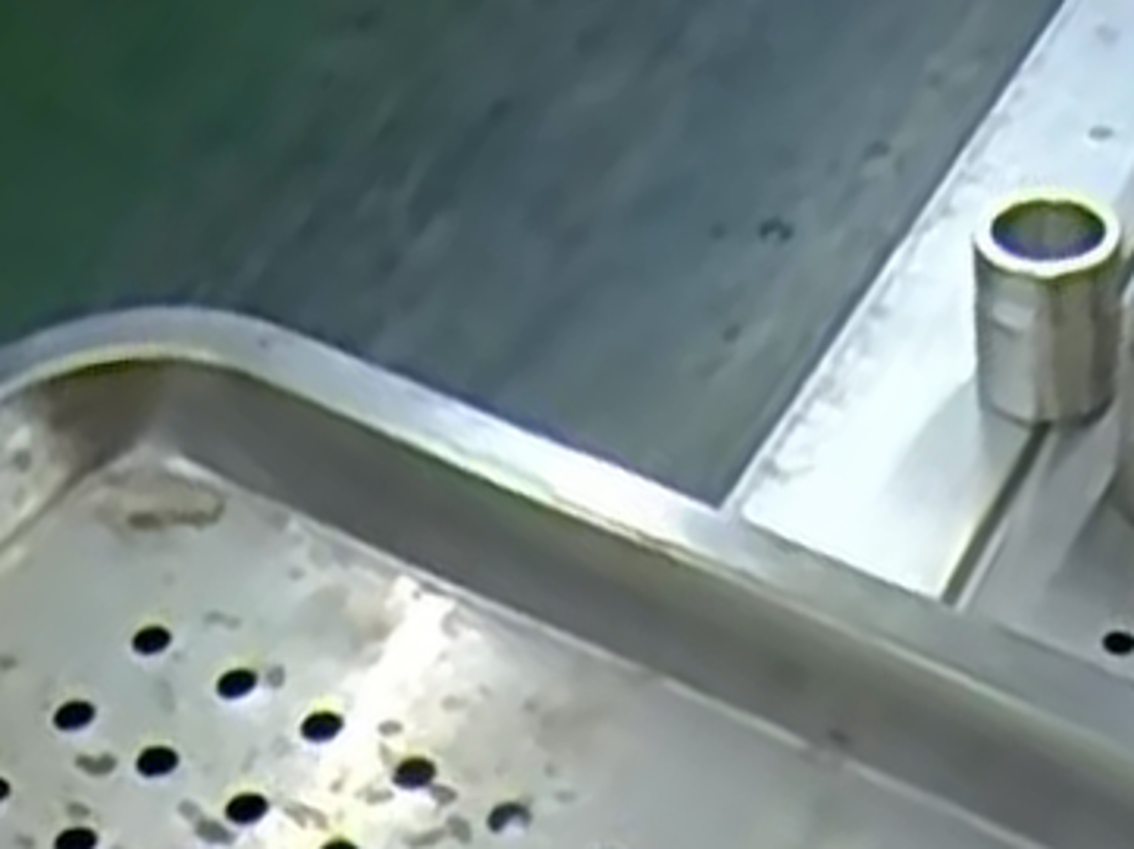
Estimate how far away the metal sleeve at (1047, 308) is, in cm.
39.5
